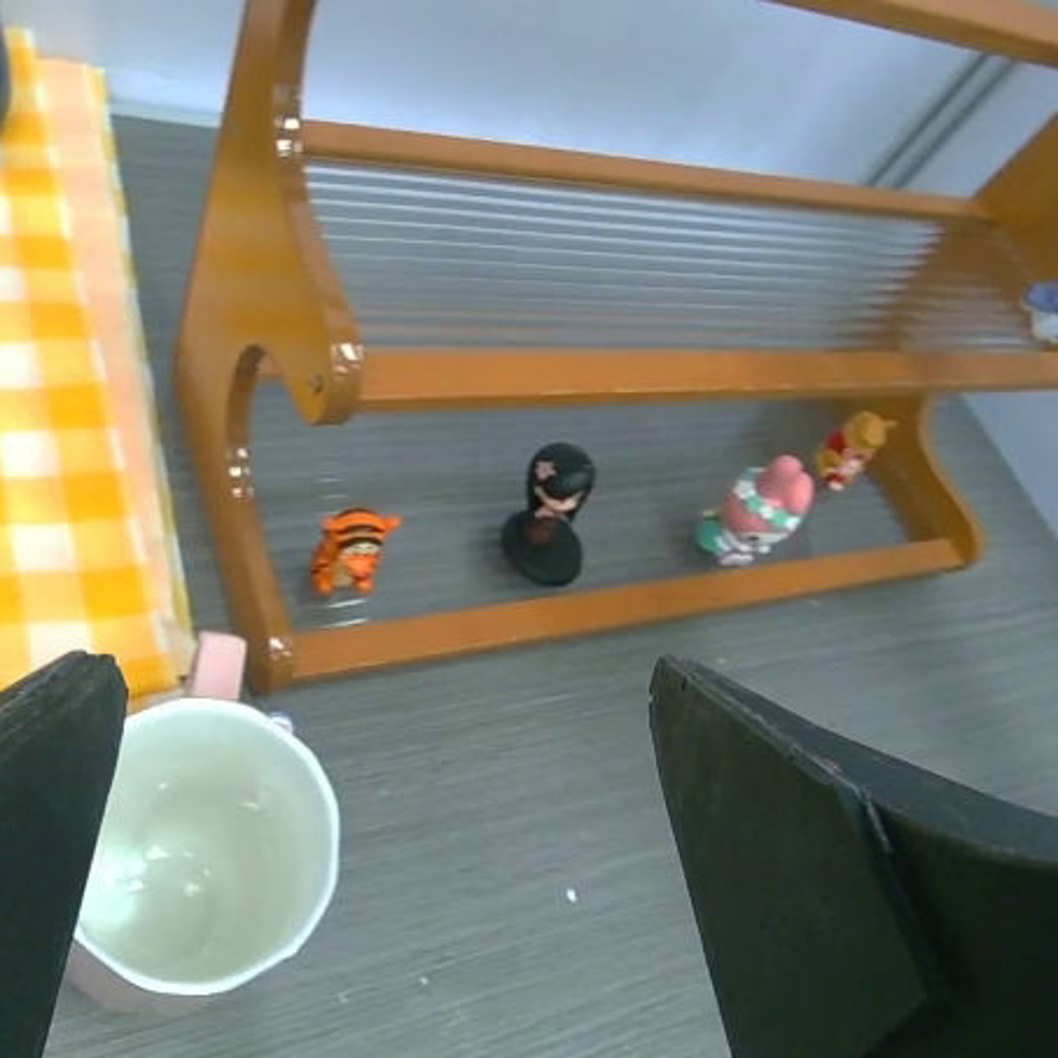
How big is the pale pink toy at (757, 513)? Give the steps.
Physical span ~ 6.8 cm
Opposite edges: (716, 555), (802, 469)
Span in pixels = sqrt((802 - 716)**2 + (555 - 469)**2) = 122 px
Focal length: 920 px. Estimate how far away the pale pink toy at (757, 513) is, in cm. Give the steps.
Distance = focal length * physical span / span in pixels = 920 * 6.8 / 122 = 51.3 cm
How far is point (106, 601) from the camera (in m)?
0.392
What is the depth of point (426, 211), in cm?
37.6
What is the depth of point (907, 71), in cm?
76.3
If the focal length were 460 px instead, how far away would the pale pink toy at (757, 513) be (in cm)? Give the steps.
Distance = focal length * physical span / span in pixels = 460 * 6.8 / 122 = 25.6 cm
